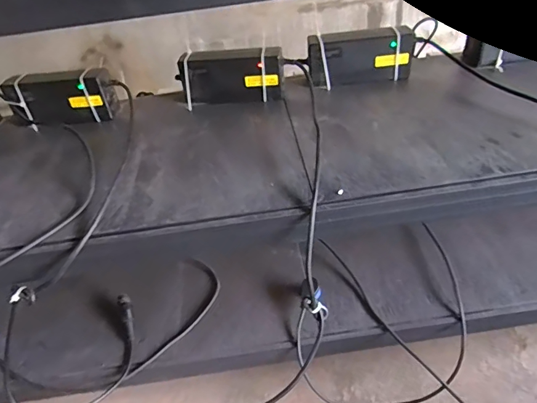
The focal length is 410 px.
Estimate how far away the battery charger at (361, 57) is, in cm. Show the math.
Endpoints: (307, 64), (414, 52)
Real size ≈ 18.8 cm
Apparent size = √((414 − 307)² + (64 − 52)²) = 108 px
Distance = focal length × real size / apparent size = 410 × 18.8 / 108 = 71.4 cm
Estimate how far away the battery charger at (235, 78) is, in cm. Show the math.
Endpoints: (175, 78), (282, 66)
Real size ≈ 18.9 cm
Apparent size = √((282 − 175)² + (78 − 66)²) = 108 px
Distance = focal length × real size / apparent size = 410 × 18.9 / 108 = 71.7 cm
